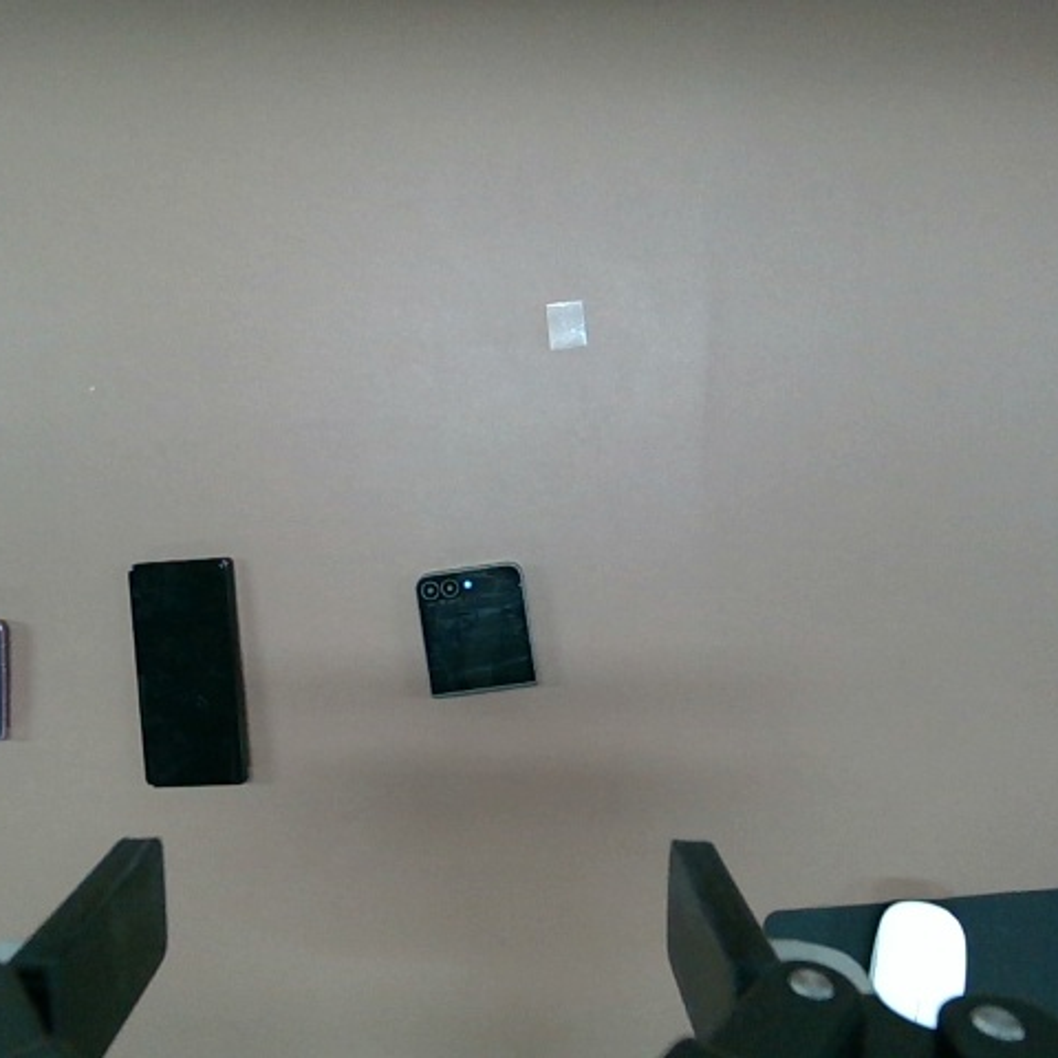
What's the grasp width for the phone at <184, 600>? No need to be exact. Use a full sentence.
The width across the phone at <184, 600> works out to 8 centimeters.
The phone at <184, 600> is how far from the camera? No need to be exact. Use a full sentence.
The camera is separated from the phone at <184, 600> by 58 centimeters.
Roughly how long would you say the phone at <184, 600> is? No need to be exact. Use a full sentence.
A ruler laid along the phone at <184, 600> would read about 16 centimeters.
